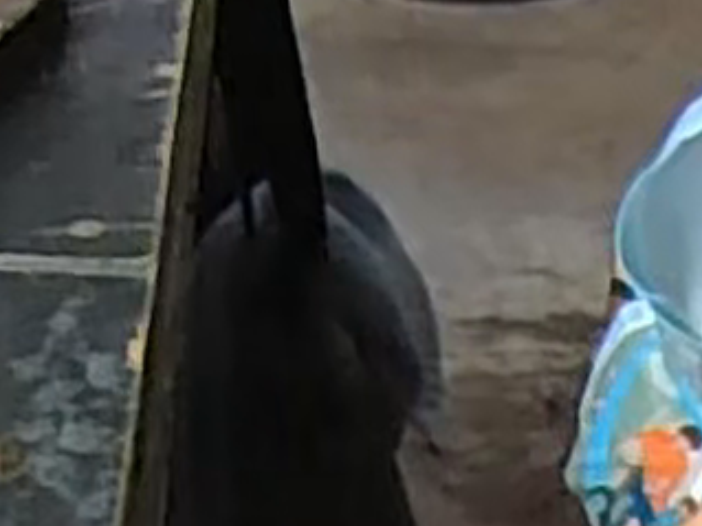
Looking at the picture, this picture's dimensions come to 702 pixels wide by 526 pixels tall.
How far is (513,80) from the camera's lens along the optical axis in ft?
5.644

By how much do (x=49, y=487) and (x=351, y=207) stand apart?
673 mm

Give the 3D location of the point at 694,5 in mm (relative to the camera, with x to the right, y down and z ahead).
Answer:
(336, -256, 1822)

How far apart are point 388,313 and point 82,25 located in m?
0.558

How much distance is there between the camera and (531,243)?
157.2cm

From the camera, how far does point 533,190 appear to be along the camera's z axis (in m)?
1.625

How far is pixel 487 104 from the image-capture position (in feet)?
5.577

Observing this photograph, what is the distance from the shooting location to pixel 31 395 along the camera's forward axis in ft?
1.470

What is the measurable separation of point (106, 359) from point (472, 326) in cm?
104.1

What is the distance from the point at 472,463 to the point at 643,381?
0.716m

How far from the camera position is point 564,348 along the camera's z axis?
1466 mm

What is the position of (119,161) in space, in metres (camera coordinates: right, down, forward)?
(-0.068, -0.030, 0.518)

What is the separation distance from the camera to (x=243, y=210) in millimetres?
1050

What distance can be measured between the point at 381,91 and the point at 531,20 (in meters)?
0.186

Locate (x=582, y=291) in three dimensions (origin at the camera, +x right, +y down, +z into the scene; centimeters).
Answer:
(19.0, 2.4, 152.0)

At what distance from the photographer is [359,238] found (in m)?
1.091

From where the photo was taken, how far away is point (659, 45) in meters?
1.778
